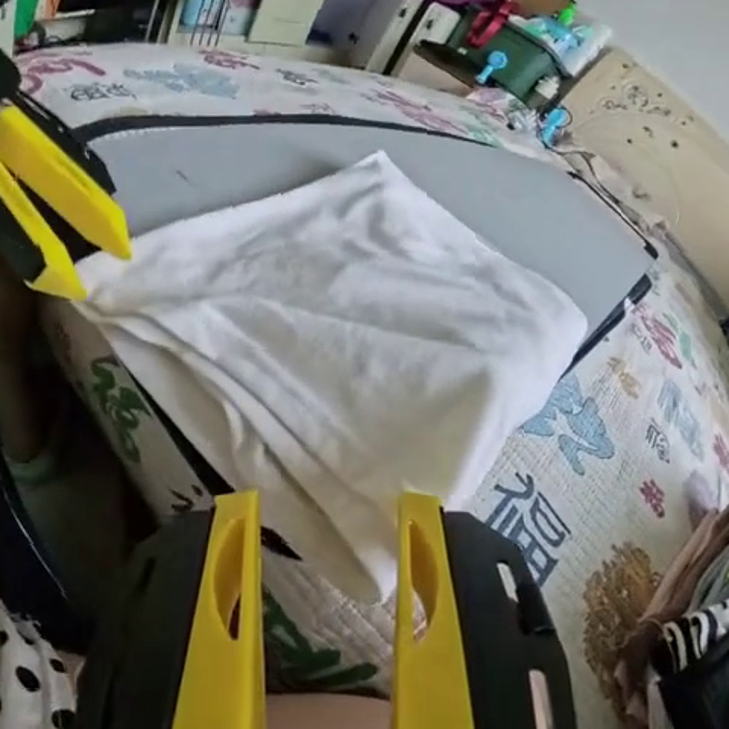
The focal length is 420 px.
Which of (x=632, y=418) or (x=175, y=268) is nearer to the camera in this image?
(x=175, y=268)

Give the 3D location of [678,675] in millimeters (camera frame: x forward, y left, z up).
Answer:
(239, -277, -228)

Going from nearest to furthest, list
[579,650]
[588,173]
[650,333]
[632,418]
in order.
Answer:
[579,650] < [632,418] < [650,333] < [588,173]

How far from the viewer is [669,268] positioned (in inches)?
64.82

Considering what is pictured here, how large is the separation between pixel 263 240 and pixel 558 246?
0.641 metres

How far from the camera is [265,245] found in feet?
1.210

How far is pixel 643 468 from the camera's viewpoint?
20.58 inches

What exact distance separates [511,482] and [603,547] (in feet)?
0.482

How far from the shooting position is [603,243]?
107.7 centimetres

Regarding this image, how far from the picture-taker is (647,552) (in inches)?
16.87

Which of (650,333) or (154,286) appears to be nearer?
(154,286)

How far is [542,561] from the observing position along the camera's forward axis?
34.0 centimetres

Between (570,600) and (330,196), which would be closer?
(570,600)

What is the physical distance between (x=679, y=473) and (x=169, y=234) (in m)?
0.757

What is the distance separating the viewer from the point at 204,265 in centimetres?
33.3

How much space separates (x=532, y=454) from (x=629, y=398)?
321 mm

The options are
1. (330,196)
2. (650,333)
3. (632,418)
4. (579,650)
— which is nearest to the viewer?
(579,650)

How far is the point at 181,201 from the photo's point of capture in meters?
0.377

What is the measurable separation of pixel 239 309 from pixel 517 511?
0.289 metres

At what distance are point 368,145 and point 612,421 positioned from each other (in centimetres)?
53.9

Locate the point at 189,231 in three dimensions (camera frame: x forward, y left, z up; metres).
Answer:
(0.347, 0.143, 0.120)

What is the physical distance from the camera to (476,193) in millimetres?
737

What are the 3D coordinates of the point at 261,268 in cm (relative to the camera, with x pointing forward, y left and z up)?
(35.2, 8.2, 8.2)
